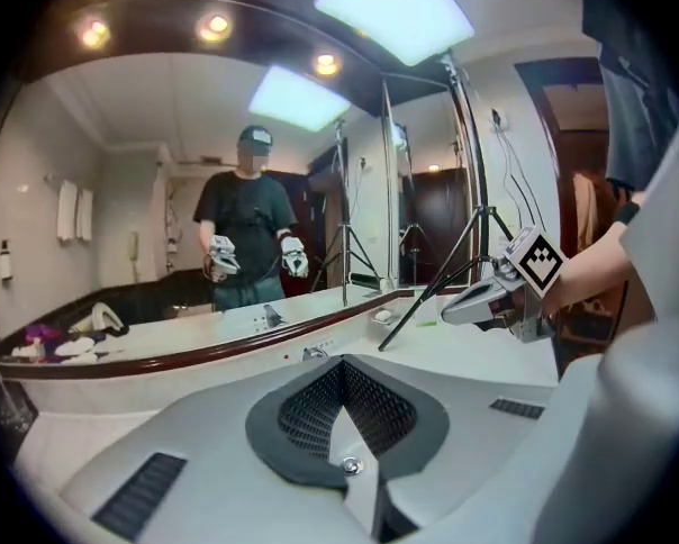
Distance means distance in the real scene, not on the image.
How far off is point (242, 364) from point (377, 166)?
3.957 ft

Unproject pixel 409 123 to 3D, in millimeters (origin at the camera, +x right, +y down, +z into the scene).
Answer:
(426, -910, 786)

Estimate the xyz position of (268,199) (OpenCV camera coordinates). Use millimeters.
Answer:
(-384, -389, 833)

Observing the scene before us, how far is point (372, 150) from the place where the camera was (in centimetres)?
98.5

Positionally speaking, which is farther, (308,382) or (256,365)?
(256,365)

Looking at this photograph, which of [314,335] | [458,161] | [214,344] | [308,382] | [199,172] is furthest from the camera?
[199,172]

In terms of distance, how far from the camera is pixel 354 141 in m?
1.061

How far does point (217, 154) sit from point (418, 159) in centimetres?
194.7

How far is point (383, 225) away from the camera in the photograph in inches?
40.07

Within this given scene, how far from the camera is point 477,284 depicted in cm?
24.7

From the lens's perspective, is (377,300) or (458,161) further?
(458,161)

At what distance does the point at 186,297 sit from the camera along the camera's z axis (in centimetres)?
157.5

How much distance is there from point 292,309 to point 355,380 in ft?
2.594

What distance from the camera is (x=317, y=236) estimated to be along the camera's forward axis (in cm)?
187.8

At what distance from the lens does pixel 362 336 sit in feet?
1.793

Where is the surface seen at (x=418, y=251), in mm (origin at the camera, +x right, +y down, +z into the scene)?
(446, -117, 897)

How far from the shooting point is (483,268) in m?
0.513

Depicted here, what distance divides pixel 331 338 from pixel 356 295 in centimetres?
52.1

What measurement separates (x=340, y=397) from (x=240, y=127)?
6.411 feet

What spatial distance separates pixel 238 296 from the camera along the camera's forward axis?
0.833 meters

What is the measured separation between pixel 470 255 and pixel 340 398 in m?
0.831

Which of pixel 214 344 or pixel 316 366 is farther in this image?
pixel 214 344

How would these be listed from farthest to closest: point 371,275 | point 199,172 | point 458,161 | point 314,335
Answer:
point 199,172, point 371,275, point 458,161, point 314,335
